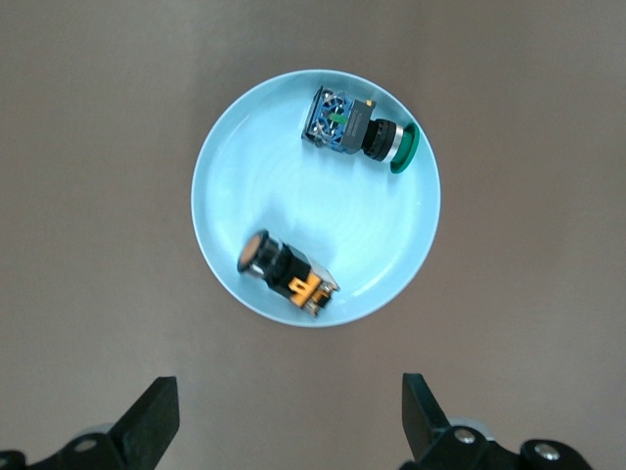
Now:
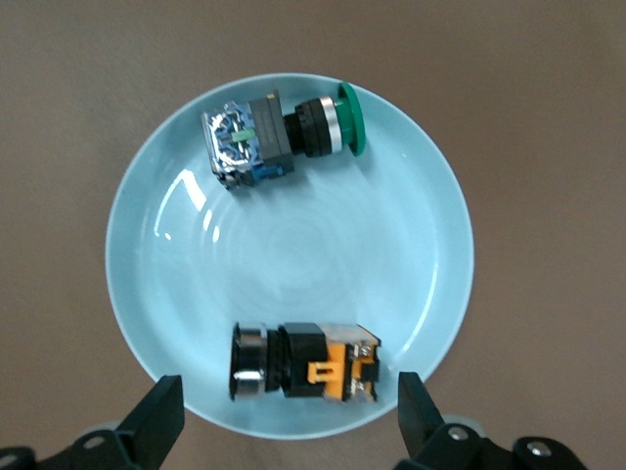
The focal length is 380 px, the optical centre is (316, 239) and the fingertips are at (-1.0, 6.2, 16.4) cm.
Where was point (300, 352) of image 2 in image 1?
[293, 269]
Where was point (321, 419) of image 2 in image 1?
[275, 309]
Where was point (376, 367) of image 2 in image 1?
[326, 301]
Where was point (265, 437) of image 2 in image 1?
[240, 301]
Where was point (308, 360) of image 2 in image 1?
[295, 276]
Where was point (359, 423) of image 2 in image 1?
[294, 323]
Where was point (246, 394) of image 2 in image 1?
[250, 274]
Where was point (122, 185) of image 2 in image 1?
[242, 96]
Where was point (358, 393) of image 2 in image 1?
[309, 308]
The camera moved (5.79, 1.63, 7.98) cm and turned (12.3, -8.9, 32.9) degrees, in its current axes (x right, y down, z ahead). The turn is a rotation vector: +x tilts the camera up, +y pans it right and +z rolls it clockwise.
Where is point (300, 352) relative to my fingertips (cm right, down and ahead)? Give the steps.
Same point in image 1: (293, 269)
Lens distortion: small
Without the rotation = (293, 269) rotated by (-12.3, 8.9, -32.9) degrees = (394, 341)
Disparity in x = 394 - 300 = 94 px
Pixels from centre = 394 - 316 = 78 px
Depth = (focal length * move right - pixels from centre * move ahead) / disparity = (380 * 5.79 - 78 * 7.98) / 94 = (2200.2 - 622.44) / 94 = 1577.76 / 94 = 16.8 cm
Right of the camera = (x - centre x) * depth / focal length = (300 - 316) * 16.8 / 380 = -0.7 cm
Down from the camera = (y - centre y) * depth / focal length = (352 - 239) * 16.8 / 380 = 5.0 cm
From the fingertips = (right, down, depth) - fingertips = (-0.7, 5.0, 16.8) - (-1.0, 6.2, 16.4) = (0.3, -1.2, 0.4) cm
Would the fingertips close on that exact spot? maybe
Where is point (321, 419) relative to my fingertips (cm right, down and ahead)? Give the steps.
Same point in image 1: (275, 309)
Lens distortion: small
Without the rotation = (275, 309) rotated by (-12.3, 8.9, -32.9) degrees = (402, 389)
Disparity in x = 402 - 321 = 81 px
Pixels from centre = 402 - 316 = 86 px
Depth = (focal length * move right - pixels from centre * move ahead) / disparity = (380 * 5.79 - 86 * 7.98) / 81 = (2200.2 - 686.28) / 81 = 1513.92 / 81 = 18.7 cm
Right of the camera = (x - centre x) * depth / focal length = (321 - 316) * 18.7 / 380 = 0.2 cm
Down from the camera = (y - centre y) * depth / focal length = (419 - 239) * 18.7 / 380 = 8.9 cm
From the fingertips = (right, down, depth) - fingertips = (0.2, 8.9, 18.7) - (-1.0, 6.2, 16.4) = (1.2, 2.7, 2.3) cm
Would the fingertips close on that exact spot? no
